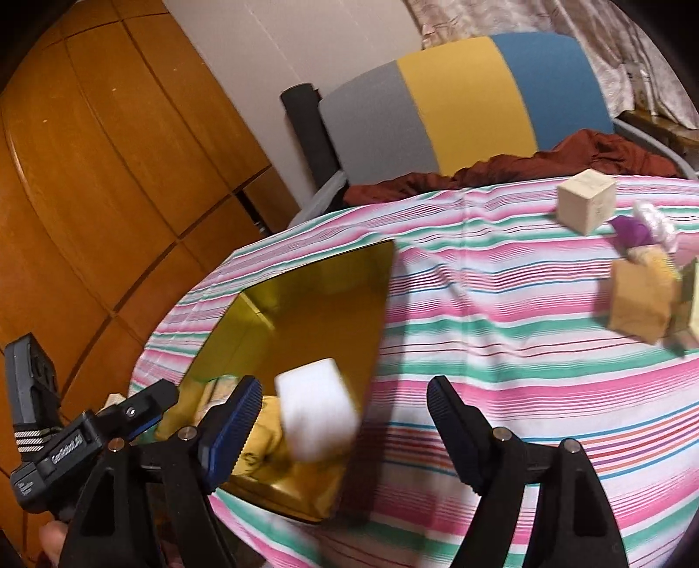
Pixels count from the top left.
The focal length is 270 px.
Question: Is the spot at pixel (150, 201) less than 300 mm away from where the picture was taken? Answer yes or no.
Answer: no

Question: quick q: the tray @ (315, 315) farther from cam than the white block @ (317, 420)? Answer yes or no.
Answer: yes

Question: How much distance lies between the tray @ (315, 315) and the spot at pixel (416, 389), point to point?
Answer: 188 mm

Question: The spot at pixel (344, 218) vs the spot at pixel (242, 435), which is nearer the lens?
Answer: the spot at pixel (242, 435)

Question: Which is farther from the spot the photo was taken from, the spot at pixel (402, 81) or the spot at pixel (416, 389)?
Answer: the spot at pixel (402, 81)

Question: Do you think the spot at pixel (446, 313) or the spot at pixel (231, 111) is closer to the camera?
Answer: the spot at pixel (446, 313)

